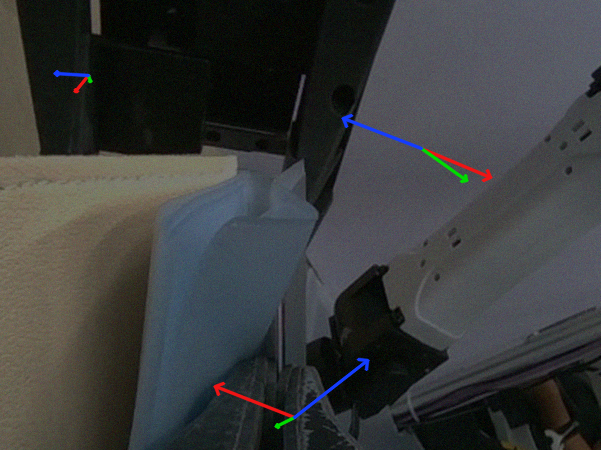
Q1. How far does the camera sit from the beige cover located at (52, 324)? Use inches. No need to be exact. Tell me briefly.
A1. The camera is 4 in from the beige cover located at (52, 324).

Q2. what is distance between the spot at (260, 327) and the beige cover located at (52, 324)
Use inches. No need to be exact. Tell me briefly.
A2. Close to 2 in.

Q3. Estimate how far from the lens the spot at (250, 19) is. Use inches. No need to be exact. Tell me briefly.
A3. The spot at (250, 19) sits about 9 in away.

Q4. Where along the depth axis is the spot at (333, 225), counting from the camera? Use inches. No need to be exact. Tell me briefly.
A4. 32 in.

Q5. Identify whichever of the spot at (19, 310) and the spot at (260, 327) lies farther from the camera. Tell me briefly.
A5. The spot at (260, 327) is further.

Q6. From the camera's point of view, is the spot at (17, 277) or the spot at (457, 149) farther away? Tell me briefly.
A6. The spot at (457, 149).

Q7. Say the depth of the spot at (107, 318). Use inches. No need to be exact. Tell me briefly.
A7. Approximately 4 in.

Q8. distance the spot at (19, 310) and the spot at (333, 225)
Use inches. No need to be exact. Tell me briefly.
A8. About 28 in, straight-line.

